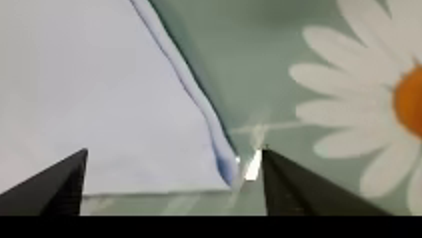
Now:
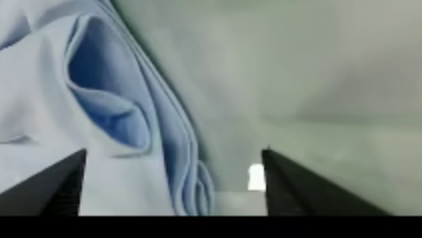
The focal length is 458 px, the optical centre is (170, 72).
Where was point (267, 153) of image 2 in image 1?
on the gripper
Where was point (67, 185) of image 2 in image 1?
on the gripper
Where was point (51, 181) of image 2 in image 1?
on the gripper
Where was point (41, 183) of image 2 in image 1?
on the gripper
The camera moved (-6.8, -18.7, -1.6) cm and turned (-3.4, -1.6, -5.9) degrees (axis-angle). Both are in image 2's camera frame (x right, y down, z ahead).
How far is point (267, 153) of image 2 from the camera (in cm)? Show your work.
In image 1: it moves with the camera, so can't triangulate
Depth ≈ 19.1 cm
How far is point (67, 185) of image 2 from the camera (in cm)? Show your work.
In image 1: it moves with the camera, so can't triangulate
Depth ≈ 16.6 cm
